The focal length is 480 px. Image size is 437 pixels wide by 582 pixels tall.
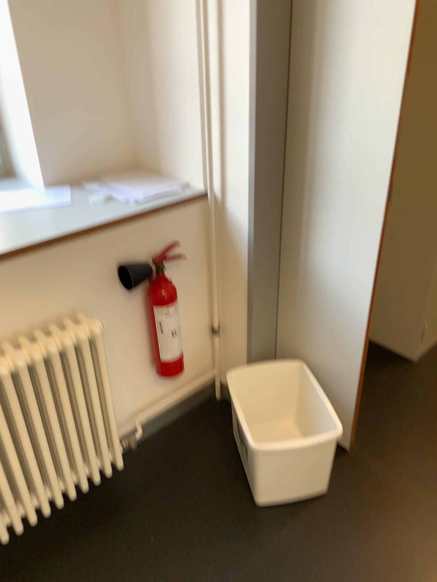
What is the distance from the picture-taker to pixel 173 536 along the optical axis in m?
1.60

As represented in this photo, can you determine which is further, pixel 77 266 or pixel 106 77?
pixel 106 77

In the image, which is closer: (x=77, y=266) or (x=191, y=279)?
(x=77, y=266)

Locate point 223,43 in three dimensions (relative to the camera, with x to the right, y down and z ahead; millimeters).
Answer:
(17, -748, 1496)

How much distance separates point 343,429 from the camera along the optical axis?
1870 millimetres

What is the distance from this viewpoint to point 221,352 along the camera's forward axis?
2.12m

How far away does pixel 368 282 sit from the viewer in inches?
61.9

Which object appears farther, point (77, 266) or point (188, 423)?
point (188, 423)

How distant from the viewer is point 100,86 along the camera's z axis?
1854 mm

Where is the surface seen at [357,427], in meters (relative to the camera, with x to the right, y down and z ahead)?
(0.58, 0.59, 2.00)

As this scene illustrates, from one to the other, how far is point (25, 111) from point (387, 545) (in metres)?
1.93

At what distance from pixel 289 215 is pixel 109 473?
3.73 ft

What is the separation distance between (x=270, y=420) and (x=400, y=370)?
0.75 meters

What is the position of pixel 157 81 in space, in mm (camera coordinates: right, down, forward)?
(-220, -737, 1756)

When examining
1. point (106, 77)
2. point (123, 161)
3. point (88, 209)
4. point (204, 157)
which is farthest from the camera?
point (123, 161)

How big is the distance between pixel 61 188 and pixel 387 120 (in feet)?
3.84

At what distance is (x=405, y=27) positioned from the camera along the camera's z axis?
123 cm

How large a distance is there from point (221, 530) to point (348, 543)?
0.42 metres

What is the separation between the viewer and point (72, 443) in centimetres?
154

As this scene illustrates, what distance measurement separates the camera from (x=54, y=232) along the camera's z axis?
1.44m

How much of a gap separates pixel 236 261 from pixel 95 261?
0.53 meters

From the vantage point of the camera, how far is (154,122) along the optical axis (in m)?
1.85

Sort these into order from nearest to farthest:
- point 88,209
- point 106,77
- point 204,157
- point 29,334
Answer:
point 29,334 → point 88,209 → point 204,157 → point 106,77
